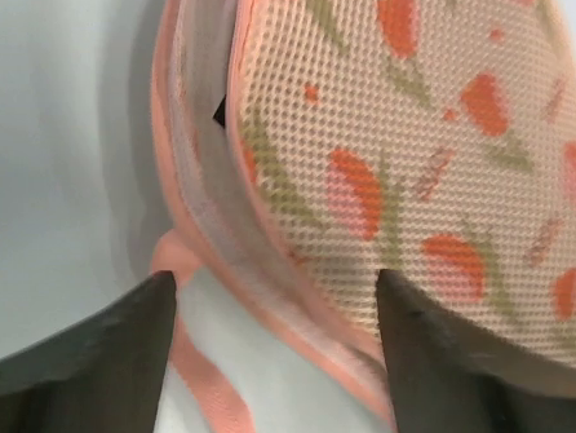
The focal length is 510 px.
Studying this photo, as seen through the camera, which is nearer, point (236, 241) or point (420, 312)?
point (420, 312)

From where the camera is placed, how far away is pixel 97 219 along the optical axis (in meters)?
0.17

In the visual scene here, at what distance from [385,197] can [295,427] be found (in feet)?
0.32

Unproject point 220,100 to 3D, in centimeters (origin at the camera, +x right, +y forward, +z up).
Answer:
(-1.9, 14.5, 3.3)

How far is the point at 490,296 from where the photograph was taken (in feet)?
0.63

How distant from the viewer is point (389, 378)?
0.438 feet

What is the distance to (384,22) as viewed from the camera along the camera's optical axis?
0.17m

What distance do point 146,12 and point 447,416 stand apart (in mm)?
153

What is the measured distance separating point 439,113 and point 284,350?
0.344ft

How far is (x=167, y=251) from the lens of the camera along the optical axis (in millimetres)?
159

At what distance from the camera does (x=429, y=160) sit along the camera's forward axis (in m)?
0.18

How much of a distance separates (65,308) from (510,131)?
178mm

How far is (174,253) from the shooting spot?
0.522ft

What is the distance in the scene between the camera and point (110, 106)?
0.17 meters

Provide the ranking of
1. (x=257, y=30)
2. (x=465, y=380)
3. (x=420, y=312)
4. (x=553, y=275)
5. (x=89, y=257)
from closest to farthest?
(x=465, y=380)
(x=420, y=312)
(x=257, y=30)
(x=89, y=257)
(x=553, y=275)

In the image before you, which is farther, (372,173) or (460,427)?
(372,173)

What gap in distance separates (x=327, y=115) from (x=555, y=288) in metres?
0.13

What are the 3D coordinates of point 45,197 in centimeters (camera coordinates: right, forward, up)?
(-7.9, 16.2, 0.6)

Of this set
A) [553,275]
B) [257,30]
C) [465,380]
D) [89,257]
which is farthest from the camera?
[553,275]

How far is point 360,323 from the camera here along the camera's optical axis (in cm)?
16.4

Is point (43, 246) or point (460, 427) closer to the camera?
point (460, 427)

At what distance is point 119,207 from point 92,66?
1.87 inches

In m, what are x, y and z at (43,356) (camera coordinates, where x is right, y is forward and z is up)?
(-0.041, 0.084, -0.024)
